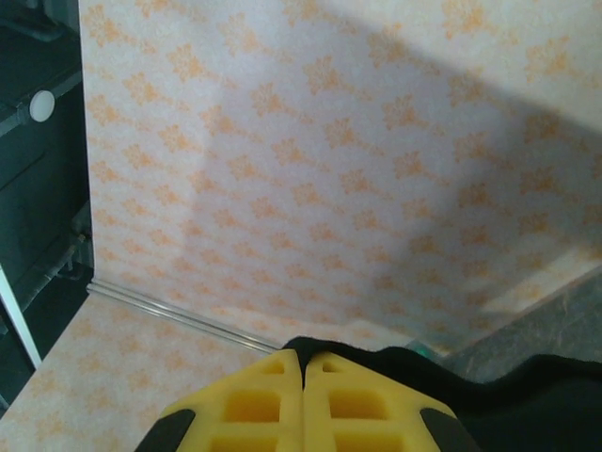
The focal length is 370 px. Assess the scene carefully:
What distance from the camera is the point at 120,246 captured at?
34.02 inches

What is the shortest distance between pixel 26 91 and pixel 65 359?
2.378m

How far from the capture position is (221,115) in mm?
575

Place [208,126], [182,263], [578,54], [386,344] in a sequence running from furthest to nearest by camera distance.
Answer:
[386,344], [182,263], [208,126], [578,54]

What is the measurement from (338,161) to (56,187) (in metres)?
3.879

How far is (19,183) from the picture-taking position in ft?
10.258

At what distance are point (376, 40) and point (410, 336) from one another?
71.9 cm

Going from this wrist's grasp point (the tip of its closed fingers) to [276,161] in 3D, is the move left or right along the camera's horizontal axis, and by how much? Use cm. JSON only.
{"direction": "left", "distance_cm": 4.9}

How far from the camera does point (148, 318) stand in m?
0.987

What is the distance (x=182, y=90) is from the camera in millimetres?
551

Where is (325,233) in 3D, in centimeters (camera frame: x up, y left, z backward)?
(-2.0, -4.1, -72.3)

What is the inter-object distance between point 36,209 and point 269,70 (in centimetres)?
385.7

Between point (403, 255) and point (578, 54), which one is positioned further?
point (403, 255)

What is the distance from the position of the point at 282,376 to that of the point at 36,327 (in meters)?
4.492

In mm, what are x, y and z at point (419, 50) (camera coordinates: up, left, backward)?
(218, -144, -462)

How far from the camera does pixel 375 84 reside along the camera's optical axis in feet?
1.648

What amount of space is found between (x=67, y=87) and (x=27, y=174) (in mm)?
1000

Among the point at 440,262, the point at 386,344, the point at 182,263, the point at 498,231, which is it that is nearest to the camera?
the point at 498,231

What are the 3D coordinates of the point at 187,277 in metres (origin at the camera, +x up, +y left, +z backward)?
(-0.135, 0.291, -0.910)

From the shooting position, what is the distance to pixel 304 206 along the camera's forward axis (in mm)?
683

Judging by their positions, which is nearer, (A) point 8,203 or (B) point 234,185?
(B) point 234,185

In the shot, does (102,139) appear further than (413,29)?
Yes

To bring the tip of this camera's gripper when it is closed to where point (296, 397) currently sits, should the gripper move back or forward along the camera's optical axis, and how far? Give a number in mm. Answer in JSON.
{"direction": "back", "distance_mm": 28}

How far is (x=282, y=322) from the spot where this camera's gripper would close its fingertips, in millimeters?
928

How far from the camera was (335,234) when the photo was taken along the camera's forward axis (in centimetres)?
72.1

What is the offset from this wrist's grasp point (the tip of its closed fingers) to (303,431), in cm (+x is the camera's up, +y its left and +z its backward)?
(0.3, 0.1, 3.7)

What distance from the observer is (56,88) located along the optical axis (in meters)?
2.575
